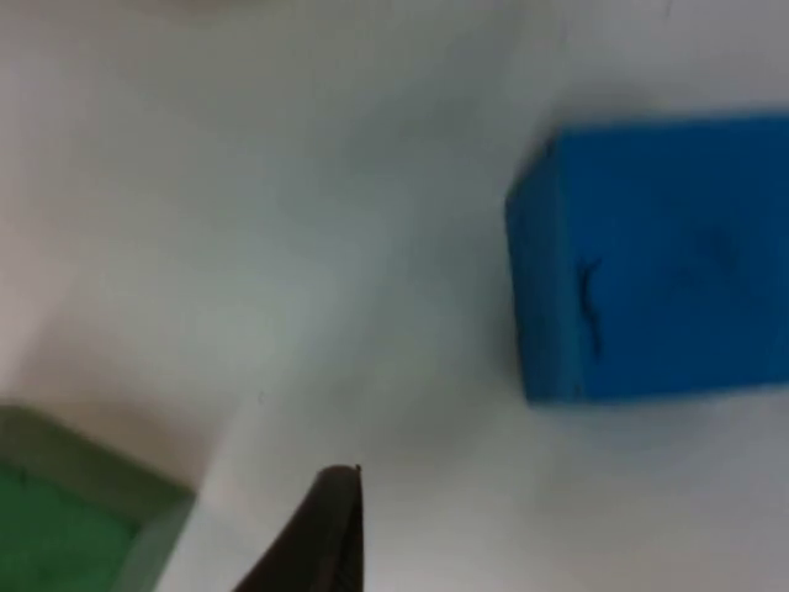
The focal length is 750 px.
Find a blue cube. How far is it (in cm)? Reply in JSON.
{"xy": [647, 228], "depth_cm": 14.0}
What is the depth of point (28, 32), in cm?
18.8
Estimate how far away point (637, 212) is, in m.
0.140
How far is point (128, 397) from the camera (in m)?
0.181
